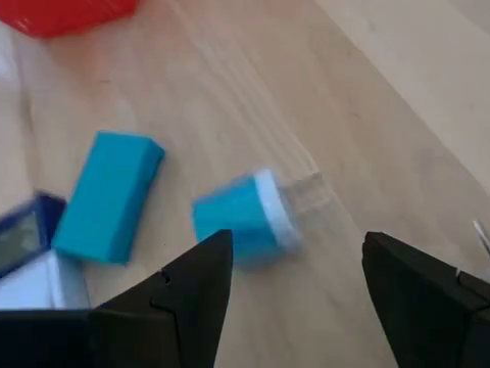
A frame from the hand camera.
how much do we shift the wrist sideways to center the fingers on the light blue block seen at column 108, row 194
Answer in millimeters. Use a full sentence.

The left/right displacement of the light blue block seen at column 108, row 194 relative to the tool tip is 86 mm left.

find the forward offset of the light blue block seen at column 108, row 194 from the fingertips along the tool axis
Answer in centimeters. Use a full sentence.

Ignoring sideways offset, the light blue block seen at column 108, row 194 is ahead of the fingertips along the tool axis by 5.2 cm.

